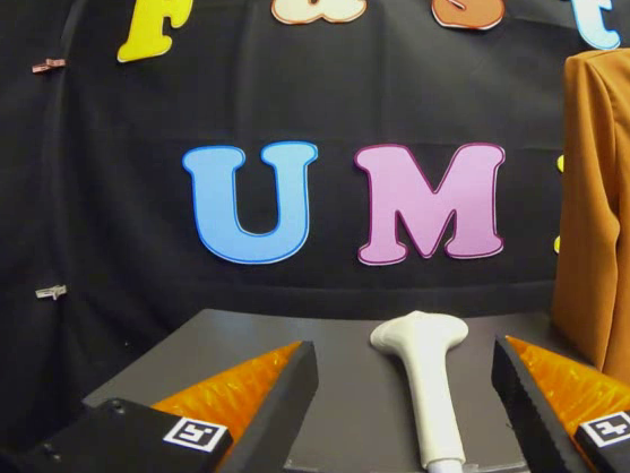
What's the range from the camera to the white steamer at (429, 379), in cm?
30.5 centimeters
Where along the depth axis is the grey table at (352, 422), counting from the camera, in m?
0.318 meters
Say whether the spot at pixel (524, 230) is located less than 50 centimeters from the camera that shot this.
no
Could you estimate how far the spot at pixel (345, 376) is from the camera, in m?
0.400 meters
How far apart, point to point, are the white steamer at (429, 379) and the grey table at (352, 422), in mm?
91 millimeters
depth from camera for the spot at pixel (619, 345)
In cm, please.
28.7 centimeters
